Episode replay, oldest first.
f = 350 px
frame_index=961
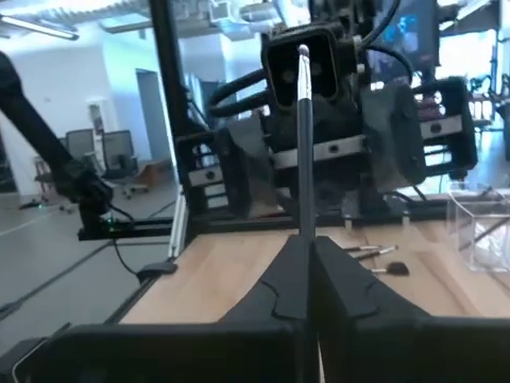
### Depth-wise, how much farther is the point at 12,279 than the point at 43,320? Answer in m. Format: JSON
{"estimate_m": 0.65}

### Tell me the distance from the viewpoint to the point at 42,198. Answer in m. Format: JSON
{"estimate_m": 4.71}

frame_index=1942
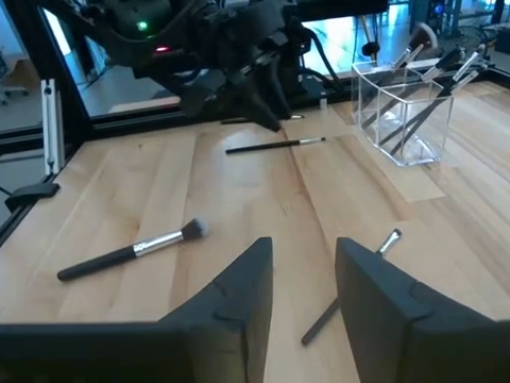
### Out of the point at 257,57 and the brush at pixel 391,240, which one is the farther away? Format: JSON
{"estimate": "point at 257,57"}

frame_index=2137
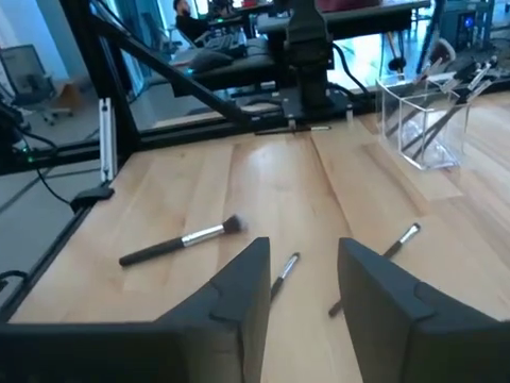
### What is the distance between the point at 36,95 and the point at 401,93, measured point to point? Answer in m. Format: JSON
{"estimate_m": 4.41}

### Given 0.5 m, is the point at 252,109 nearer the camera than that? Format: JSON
{"estimate": false}

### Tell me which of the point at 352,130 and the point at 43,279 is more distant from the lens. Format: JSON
{"estimate": "point at 352,130"}

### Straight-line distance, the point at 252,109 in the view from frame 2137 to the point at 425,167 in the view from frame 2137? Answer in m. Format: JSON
{"estimate_m": 0.38}

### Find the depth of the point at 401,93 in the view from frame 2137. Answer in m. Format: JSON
{"estimate_m": 0.49}

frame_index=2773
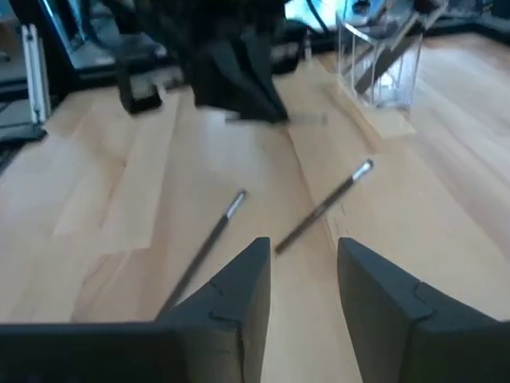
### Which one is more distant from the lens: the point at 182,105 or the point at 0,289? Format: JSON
{"estimate": "point at 182,105"}

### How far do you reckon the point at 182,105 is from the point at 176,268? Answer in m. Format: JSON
{"estimate_m": 0.30}

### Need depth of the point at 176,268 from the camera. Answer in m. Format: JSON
{"estimate_m": 0.26}

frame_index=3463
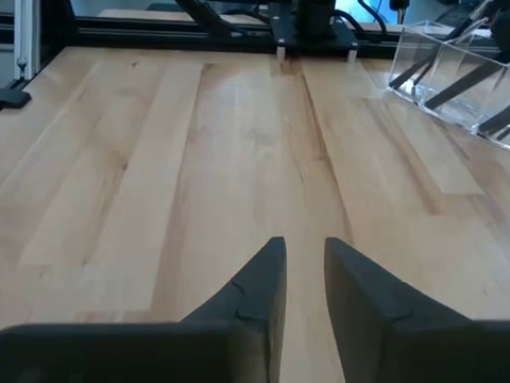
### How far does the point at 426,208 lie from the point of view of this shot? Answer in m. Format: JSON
{"estimate_m": 0.28}

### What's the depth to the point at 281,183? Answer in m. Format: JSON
{"estimate_m": 0.30}

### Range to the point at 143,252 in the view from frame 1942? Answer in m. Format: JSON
{"estimate_m": 0.33}

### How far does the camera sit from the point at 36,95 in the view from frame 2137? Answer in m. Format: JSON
{"estimate_m": 3.92}

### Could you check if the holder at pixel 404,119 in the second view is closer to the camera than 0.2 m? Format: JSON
{"estimate": false}

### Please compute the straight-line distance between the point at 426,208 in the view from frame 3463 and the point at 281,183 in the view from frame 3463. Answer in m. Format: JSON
{"estimate_m": 0.12}

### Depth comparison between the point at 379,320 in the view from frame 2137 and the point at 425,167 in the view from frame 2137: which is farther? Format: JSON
{"estimate": "point at 425,167 in the view from frame 2137"}

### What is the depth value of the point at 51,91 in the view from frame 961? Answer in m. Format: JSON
{"estimate_m": 4.74}

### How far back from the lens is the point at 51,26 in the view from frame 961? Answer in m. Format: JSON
{"estimate_m": 4.54}

